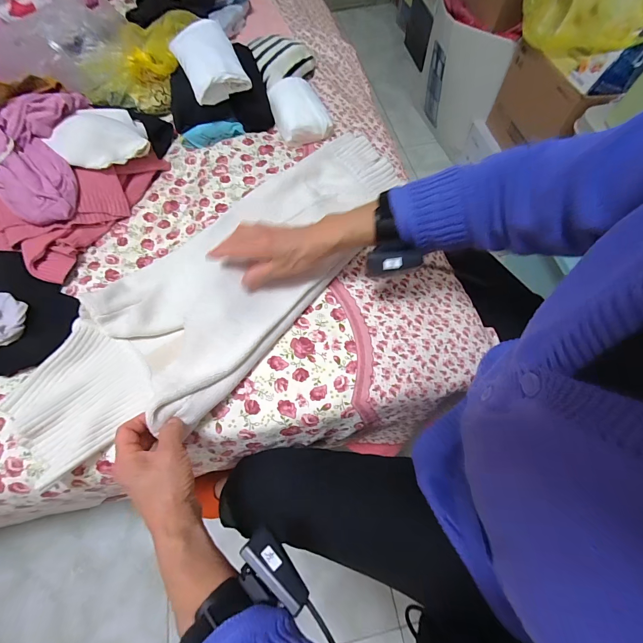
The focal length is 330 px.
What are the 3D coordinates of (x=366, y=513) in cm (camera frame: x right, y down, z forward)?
(6.3, 27.4, 47.2)

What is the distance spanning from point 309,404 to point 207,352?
0.148m

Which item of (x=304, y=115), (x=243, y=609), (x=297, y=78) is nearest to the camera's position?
(x=243, y=609)

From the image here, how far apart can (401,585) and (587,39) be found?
1144 mm

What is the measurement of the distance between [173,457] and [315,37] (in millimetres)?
997

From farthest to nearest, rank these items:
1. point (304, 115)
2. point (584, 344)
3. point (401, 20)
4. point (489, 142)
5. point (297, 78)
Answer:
point (401, 20) > point (489, 142) > point (297, 78) > point (304, 115) > point (584, 344)

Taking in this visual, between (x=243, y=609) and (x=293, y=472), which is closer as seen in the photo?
(x=243, y=609)

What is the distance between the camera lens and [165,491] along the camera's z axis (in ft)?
1.013

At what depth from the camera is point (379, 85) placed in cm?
158.2

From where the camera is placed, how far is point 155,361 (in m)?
0.448

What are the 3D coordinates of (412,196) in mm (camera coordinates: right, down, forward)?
(106, -146, 376)

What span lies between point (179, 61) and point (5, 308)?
50.7 cm

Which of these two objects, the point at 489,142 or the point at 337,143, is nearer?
the point at 337,143

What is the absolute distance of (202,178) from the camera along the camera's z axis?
0.592 meters

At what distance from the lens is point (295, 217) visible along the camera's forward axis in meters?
0.521

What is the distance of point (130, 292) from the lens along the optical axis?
0.477m

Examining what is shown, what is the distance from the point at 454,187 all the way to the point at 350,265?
0.194 meters

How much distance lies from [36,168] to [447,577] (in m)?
0.835

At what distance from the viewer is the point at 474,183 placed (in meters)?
0.347

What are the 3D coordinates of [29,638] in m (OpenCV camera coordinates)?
(-0.601, 0.652, 0.687)

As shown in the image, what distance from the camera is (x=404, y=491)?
1.620 ft

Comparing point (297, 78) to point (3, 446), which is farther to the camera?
point (297, 78)

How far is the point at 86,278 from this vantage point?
515mm
